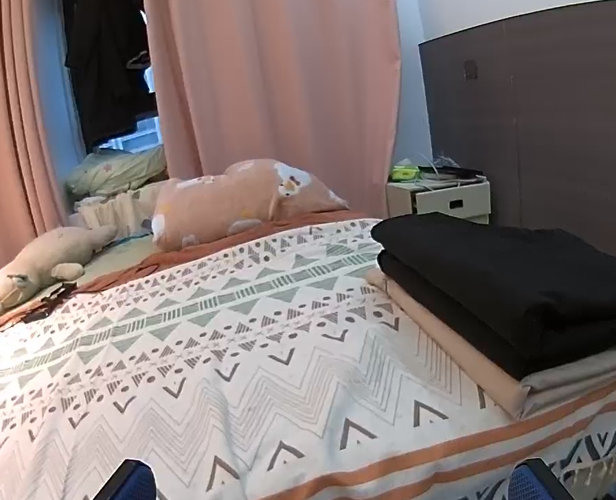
1. Which sits in front relative to the camera, pixel (x=474, y=168) or pixel (x=25, y=248)? Answer in a sentence.
Comparing pixel (x=474, y=168) and pixel (x=25, y=248), the smaller distance from the camera belongs to pixel (x=25, y=248).
2. Which sits in front relative to the camera, pixel (x=598, y=242) or pixel (x=317, y=81)? Answer in a sentence.
Comparing pixel (x=598, y=242) and pixel (x=317, y=81), the smaller distance from the camera belongs to pixel (x=598, y=242).
3. How much distance separates the camera from pixel (x=267, y=26)? Answer in a sentence.
The camera sees pixel (x=267, y=26) at a depth of 1.78 m.
4. Could you estimate how far pixel (x=187, y=123) is from the camera? Answer in a sentence.
From the lens, pixel (x=187, y=123) is about 1.81 m away.
5. From this vantage point, how far off is pixel (x=395, y=31)? Answer in a sentence.
Seen from the camera, pixel (x=395, y=31) lies at a depth of 1.81 m.
6. What's the length of the vector from pixel (x=598, y=242) to pixel (x=187, y=123)? Answer in a sentence.
Pixel (x=187, y=123) lies at a distance from pixel (x=598, y=242) of about 1.74 m.
